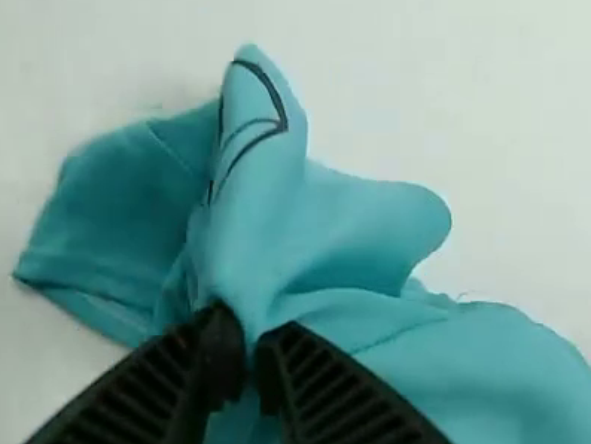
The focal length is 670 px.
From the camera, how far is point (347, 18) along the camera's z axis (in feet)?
1.14

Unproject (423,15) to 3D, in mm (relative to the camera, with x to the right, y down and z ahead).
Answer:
(64, -104, 342)

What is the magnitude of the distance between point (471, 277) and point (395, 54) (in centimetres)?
11.8

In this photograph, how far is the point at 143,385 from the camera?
107mm

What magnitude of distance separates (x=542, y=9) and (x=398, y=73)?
0.07m

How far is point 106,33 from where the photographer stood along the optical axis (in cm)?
36.9

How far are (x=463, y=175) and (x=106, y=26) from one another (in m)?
0.21

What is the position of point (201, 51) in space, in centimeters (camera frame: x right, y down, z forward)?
(-5.0, -9.0, 35.7)

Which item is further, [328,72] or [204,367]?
[328,72]

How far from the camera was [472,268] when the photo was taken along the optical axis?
0.31 m

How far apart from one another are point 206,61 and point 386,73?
0.10m

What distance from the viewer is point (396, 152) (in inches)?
12.97

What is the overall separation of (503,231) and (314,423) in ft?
0.77

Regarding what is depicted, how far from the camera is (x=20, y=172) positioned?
0.36 metres

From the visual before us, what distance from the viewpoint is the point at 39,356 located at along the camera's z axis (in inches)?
13.23

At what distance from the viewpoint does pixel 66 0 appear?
378 mm

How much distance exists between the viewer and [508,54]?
331 mm

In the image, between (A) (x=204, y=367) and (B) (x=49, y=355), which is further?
(B) (x=49, y=355)

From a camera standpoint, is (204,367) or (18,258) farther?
(18,258)

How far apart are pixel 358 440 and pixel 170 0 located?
320mm

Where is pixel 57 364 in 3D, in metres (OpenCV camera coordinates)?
(-0.119, 0.071, 0.333)
